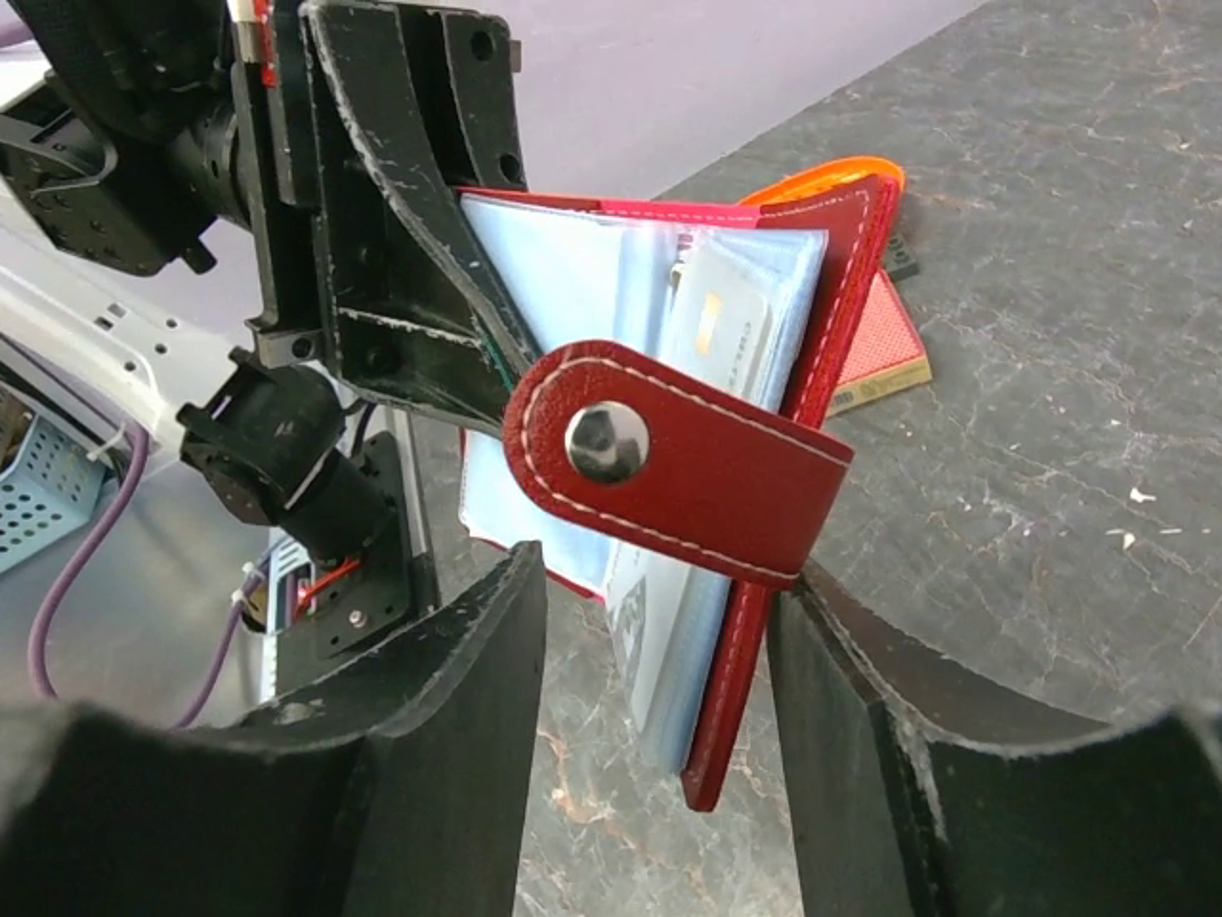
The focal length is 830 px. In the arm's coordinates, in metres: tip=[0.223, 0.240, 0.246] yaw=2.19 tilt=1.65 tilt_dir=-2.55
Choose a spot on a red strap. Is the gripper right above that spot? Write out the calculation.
Red strap: pixel (726, 497)
Spot straight below the gripper: (661, 563)
Gap right in the image ≈ 0.023 m
Gap up in the image ≈ -0.019 m, after correcting for the viewing angle (in raw pixels, the point is above the landing spot)
Image right, in the arm's axes = (cos(yaw), sin(yaw)) = (cos(2.19), sin(2.19)) = (-0.580, 0.814)
Image up, in the arm's axes = (-sin(yaw), cos(yaw)) = (-0.814, -0.580)
Move = gap right × image right + gap up × image up = 0.023 × (-0.580, 0.814) + (-0.019) × (-0.814, -0.580) = (0.002, 0.030) m
Goal = tip + move = (0.223, 0.240) + (0.002, 0.030) = (0.225, 0.270) m
Length of the move = √(0.002² + 0.030²) = 0.030 m
Lined up (within 0.02 m)? 0.030 ≥ 0.02, so no
